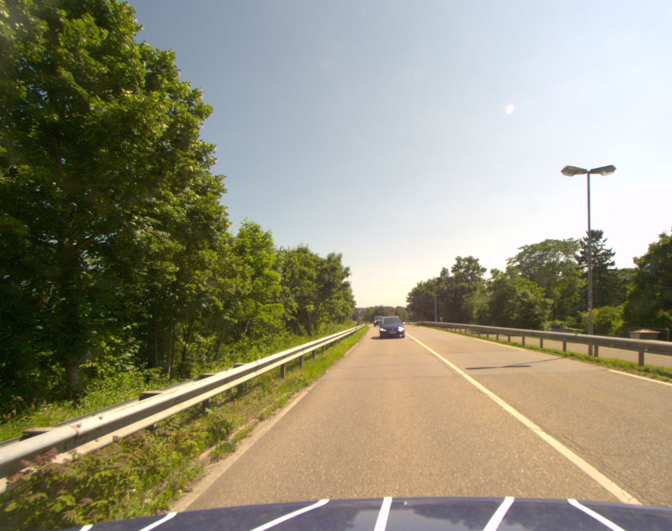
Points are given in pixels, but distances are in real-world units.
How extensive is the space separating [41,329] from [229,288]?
5753 millimetres

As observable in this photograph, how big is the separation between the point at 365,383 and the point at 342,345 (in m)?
11.4

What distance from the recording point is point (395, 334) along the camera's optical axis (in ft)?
81.6

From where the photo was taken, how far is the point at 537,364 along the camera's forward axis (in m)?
11.1

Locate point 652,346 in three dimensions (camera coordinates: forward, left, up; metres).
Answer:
(15.39, -15.76, -3.87)

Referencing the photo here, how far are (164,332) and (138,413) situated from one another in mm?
8540

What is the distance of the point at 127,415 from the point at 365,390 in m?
4.81

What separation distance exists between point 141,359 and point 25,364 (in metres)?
4.62

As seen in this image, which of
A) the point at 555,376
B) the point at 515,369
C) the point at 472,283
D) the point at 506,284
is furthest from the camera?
the point at 472,283

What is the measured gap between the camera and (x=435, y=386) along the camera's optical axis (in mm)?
8369

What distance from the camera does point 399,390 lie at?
8.20 m

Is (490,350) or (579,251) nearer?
(490,350)

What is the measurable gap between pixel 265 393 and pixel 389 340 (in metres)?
16.3

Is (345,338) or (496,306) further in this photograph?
(496,306)

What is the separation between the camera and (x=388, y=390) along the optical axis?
27.0 ft

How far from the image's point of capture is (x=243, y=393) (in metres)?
6.71

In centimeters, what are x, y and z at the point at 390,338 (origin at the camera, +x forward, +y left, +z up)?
(2496, -402, -516)

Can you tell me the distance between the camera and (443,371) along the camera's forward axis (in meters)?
10.6

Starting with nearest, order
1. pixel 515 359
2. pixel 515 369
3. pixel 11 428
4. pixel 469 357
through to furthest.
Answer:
1. pixel 11 428
2. pixel 515 369
3. pixel 515 359
4. pixel 469 357

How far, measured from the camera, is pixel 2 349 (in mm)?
8951

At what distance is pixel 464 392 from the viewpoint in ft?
24.9

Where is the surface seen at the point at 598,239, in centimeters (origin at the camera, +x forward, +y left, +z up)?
(7191, -5693, 602)
